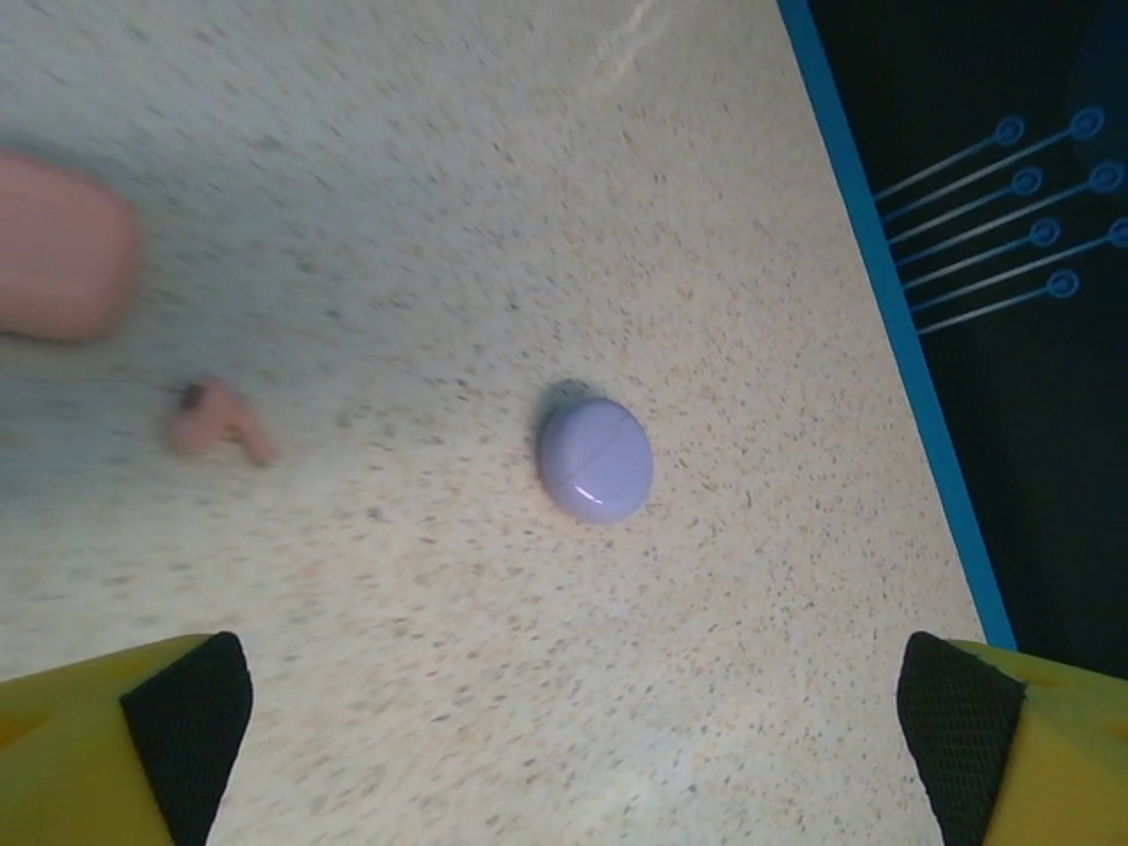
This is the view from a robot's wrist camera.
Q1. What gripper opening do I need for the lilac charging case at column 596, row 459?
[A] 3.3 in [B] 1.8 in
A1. [B]

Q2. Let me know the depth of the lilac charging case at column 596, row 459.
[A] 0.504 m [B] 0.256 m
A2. [B]

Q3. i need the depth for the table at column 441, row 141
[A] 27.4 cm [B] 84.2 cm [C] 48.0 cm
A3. [A]

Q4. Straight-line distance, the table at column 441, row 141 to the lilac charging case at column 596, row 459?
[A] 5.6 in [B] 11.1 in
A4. [A]

